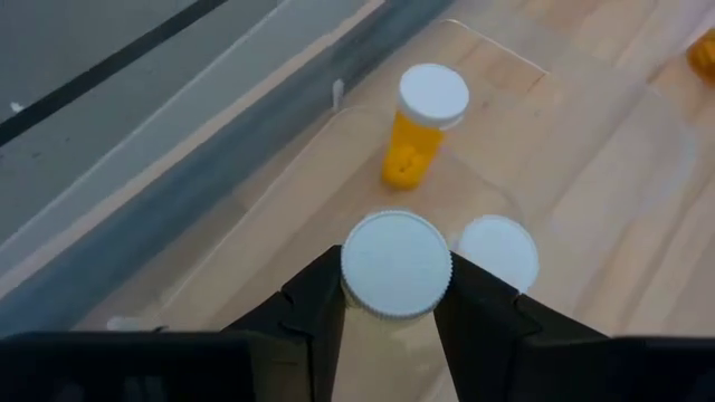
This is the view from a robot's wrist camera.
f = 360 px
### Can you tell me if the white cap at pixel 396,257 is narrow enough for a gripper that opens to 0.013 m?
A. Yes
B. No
B. No

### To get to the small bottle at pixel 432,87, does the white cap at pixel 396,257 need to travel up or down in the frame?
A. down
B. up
B. up

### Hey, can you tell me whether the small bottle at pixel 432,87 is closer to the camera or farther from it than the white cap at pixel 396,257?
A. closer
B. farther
B. farther

